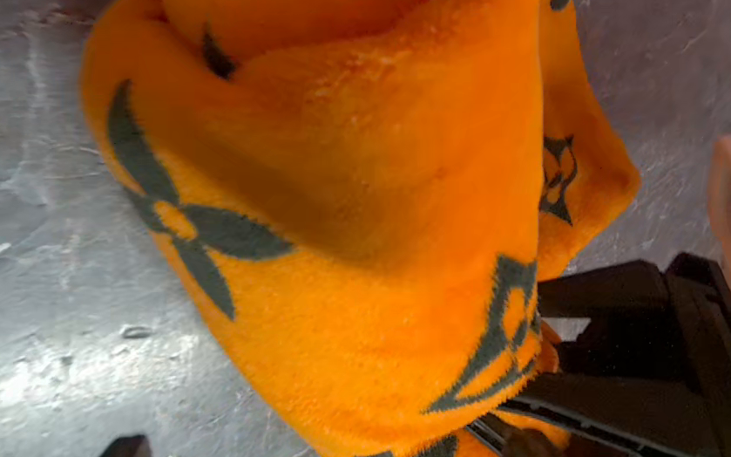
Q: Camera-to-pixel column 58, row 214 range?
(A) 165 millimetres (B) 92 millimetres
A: (A) 165 millimetres
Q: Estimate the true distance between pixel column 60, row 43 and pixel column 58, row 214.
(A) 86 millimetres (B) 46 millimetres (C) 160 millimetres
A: (B) 46 millimetres
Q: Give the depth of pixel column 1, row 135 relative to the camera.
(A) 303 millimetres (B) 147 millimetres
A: (B) 147 millimetres
